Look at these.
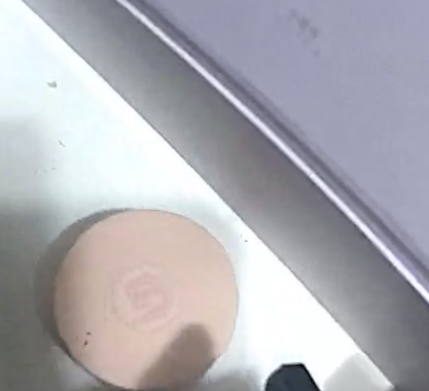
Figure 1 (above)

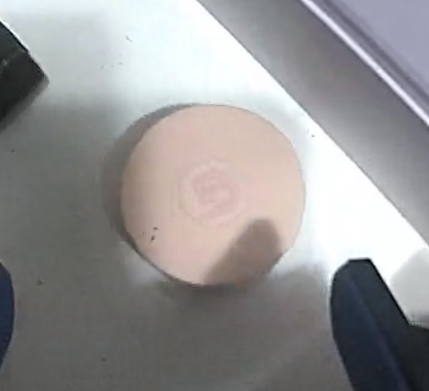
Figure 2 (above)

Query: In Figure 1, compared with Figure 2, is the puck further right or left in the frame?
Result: left
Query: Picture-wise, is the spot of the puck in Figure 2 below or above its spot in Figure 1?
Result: above
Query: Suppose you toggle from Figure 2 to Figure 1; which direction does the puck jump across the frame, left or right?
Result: left
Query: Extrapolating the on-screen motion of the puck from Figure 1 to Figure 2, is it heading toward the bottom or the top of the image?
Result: the top
